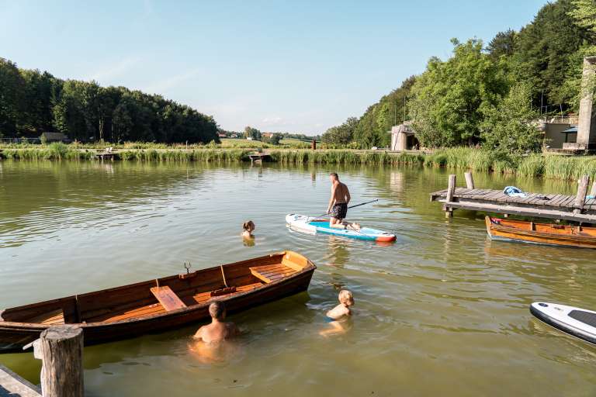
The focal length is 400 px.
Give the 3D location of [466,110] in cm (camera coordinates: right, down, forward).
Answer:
(2022, -1060, 4819)

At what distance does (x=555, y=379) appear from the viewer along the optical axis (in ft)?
19.4

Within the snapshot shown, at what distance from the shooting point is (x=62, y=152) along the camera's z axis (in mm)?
51250

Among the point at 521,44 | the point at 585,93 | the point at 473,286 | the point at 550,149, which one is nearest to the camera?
the point at 473,286

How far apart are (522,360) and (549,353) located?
0.60 meters

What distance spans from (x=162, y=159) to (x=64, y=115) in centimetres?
4048

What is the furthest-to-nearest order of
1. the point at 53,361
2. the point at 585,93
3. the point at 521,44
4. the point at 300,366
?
the point at 521,44, the point at 585,93, the point at 300,366, the point at 53,361

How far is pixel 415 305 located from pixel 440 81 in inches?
1892

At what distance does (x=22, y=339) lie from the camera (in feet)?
19.1

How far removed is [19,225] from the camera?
50.0ft

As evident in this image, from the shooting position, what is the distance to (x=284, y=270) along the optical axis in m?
9.35

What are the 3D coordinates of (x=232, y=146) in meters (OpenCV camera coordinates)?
(-10.32, -8.24, 63.00)

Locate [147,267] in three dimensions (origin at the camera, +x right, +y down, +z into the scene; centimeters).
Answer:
(-402, 185, 1067)

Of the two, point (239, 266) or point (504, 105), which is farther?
point (504, 105)

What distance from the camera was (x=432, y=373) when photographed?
20.0 feet

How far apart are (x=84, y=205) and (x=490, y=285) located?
59.2ft

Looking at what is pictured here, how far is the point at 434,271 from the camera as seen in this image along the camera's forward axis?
10562 millimetres

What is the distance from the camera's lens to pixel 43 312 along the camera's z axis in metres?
6.51

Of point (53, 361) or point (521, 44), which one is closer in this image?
point (53, 361)

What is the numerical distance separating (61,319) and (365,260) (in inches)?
299

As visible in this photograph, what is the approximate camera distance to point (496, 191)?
18.2 m

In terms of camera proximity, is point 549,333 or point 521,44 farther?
point 521,44

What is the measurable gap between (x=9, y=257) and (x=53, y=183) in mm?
18741
